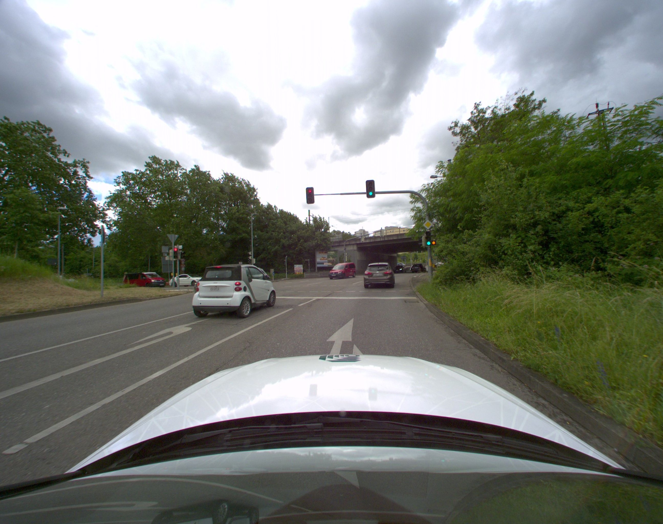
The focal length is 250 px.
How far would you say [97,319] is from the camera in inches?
279

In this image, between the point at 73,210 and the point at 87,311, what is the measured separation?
26.8 m

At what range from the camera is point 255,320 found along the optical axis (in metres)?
6.55

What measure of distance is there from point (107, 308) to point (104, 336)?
517 centimetres

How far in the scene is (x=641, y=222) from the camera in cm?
523

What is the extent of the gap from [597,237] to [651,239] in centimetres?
292

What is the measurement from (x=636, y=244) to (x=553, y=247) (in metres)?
1.63

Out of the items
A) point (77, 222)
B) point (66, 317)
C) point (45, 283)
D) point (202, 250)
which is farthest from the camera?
point (202, 250)

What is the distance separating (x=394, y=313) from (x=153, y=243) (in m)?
49.4

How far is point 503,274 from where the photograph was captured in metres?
6.91

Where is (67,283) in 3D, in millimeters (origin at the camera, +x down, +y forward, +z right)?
(1318, 14456, -15648)

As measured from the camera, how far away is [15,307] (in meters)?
8.04

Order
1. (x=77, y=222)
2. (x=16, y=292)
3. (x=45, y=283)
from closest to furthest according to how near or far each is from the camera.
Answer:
(x=16, y=292) → (x=45, y=283) → (x=77, y=222)

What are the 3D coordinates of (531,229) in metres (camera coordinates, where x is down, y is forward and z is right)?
(-0.90, 7.37, 5.79)

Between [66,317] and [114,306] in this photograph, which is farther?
[114,306]

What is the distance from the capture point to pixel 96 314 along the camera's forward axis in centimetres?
778

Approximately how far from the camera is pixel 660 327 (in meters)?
2.82

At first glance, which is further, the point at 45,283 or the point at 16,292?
the point at 45,283

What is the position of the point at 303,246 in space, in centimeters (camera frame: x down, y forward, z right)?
(-227, 3906, -510)

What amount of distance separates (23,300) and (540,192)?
19.4 meters

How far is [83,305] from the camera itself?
29.4 feet

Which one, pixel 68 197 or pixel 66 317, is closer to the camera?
pixel 66 317

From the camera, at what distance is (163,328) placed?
5.97m
